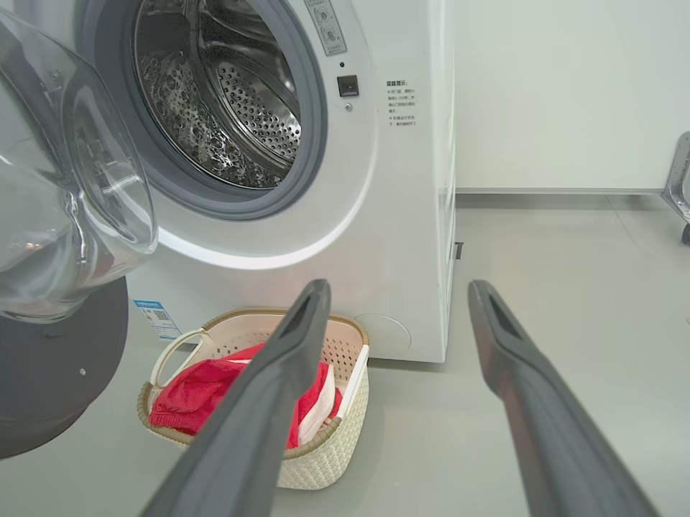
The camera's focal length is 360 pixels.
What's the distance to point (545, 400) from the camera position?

62 millimeters

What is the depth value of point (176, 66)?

691 millimeters

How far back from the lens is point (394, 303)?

516 millimeters

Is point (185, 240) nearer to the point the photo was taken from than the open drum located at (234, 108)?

yes

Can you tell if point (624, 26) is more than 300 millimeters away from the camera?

yes

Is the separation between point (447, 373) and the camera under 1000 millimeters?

yes

